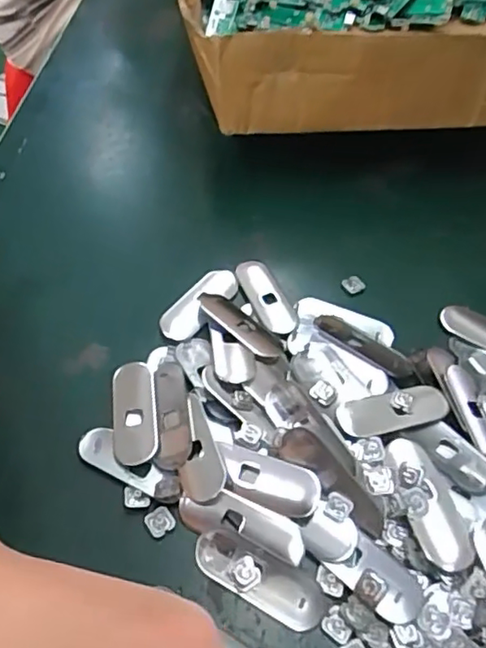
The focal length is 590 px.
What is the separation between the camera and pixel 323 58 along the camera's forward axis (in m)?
0.302

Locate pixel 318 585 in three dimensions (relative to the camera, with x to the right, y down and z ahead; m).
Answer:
(0.027, 0.096, 0.224)

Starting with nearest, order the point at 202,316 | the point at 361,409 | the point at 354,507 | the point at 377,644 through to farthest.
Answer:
the point at 377,644
the point at 354,507
the point at 361,409
the point at 202,316

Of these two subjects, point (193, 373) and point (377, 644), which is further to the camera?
point (193, 373)

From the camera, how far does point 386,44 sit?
0.298 metres

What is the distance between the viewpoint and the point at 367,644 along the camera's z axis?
0.698 ft

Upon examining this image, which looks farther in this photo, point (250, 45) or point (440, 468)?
point (250, 45)

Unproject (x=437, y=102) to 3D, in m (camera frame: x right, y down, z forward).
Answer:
(0.105, -0.120, 0.327)

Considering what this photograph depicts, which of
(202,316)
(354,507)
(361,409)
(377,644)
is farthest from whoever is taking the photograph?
(202,316)

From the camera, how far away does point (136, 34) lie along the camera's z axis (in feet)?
1.615

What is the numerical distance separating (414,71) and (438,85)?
0.058ft

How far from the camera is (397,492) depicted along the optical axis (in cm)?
23.6

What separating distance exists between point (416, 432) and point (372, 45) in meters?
0.190

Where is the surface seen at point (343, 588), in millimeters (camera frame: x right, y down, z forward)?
(36, 96, 223)

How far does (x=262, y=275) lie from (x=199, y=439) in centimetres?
10.0

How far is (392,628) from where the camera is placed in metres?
0.215

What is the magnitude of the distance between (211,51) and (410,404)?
205 mm

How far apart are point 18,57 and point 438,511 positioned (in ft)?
2.894

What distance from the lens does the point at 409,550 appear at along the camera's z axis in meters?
0.229

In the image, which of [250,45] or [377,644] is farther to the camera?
[250,45]

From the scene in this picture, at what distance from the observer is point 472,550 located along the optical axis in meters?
0.227

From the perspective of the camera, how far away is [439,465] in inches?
9.76

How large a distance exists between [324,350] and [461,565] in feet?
0.337
